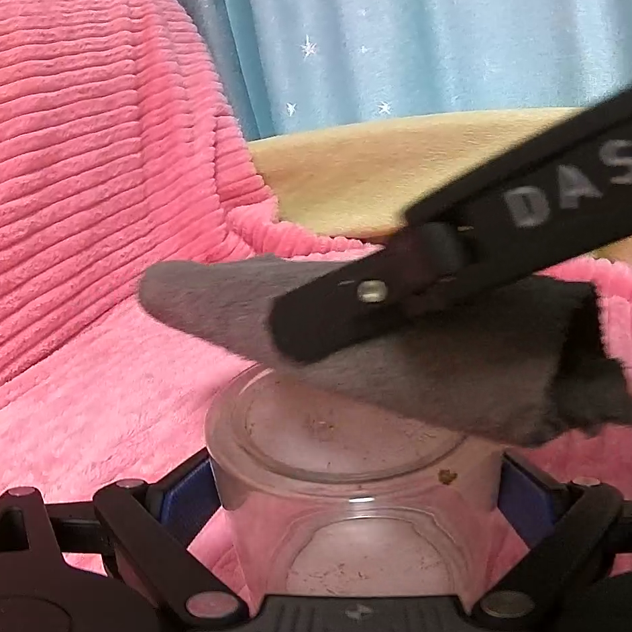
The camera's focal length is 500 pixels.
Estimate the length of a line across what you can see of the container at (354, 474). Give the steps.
Actual size ≈ 6.7 cm
Opposite edges: (216, 484), (499, 491)
Size in the image = √((499 - 216)² + (491 - 484)²) = 283 px
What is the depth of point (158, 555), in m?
0.071
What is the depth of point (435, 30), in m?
0.507
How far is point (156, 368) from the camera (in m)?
0.326
